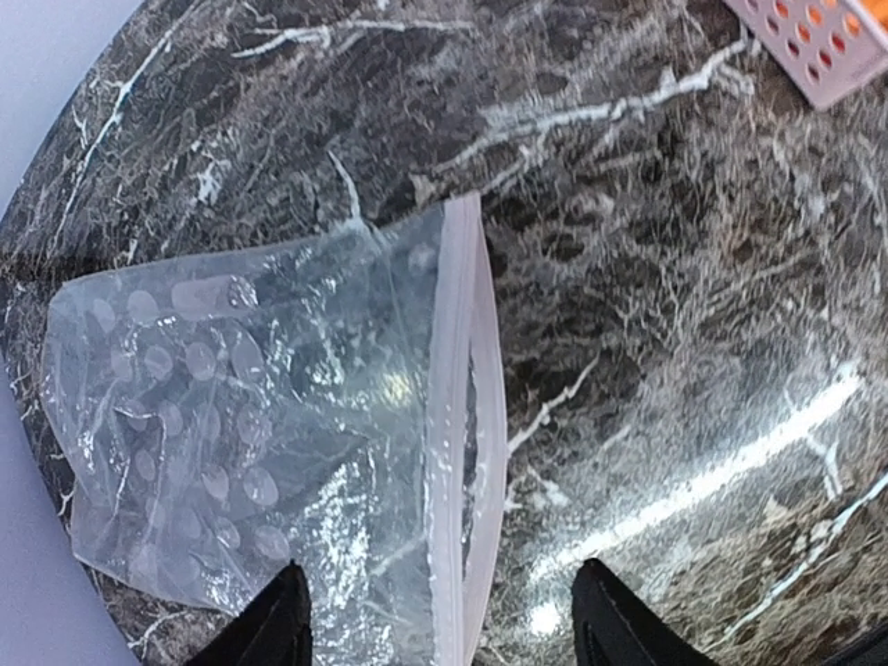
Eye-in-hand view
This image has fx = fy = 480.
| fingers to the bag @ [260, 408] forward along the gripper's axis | 16.8 cm |
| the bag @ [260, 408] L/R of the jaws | left |
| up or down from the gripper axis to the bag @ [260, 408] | down |
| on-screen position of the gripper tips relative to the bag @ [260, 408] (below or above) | below |
